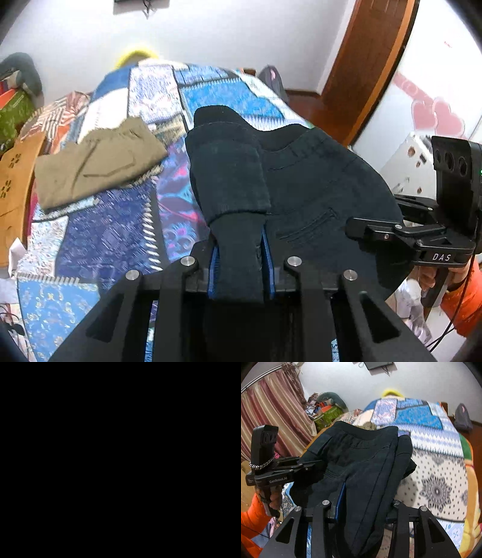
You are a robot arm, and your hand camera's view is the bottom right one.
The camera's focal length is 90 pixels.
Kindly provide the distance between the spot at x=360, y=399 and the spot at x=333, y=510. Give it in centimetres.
178.3cm
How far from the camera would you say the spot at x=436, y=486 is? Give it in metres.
0.180m
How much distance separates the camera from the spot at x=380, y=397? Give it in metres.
1.308m
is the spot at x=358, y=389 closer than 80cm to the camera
No
